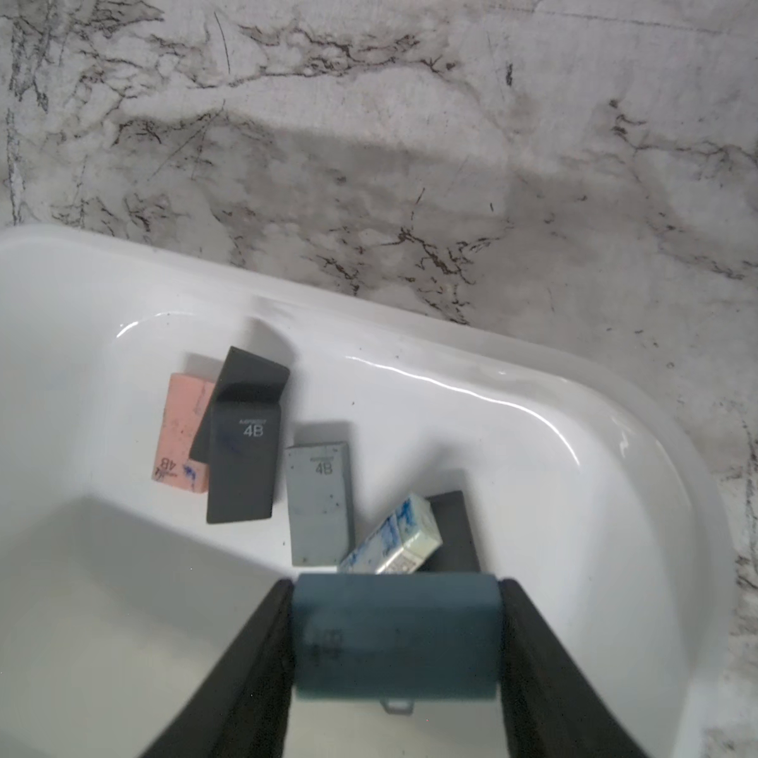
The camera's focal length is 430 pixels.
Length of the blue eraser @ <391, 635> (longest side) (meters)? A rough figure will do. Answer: 0.04 m.
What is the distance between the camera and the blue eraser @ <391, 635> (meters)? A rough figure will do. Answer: 0.08 m.
